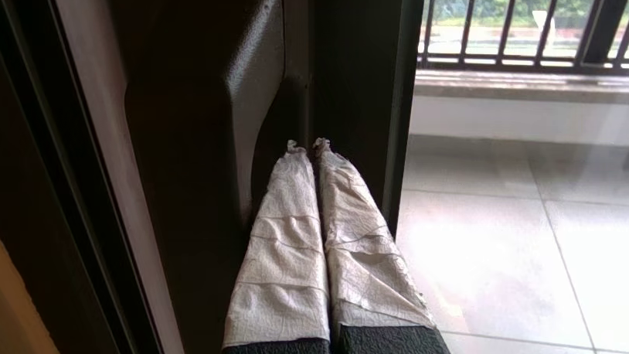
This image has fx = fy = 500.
- Of the point at column 520, row 251 and the point at column 553, row 325, which sits deeper in the scene?
= point at column 520, row 251
- The point at column 620, row 234 — depth, in m?
= 1.78
- Can you tell how much farther the camera is from the point at column 609, row 114 than from the point at column 545, row 252, in m?
= 0.29
- From this vantage point, how far off is the point at column 617, row 175, in m?
= 2.02
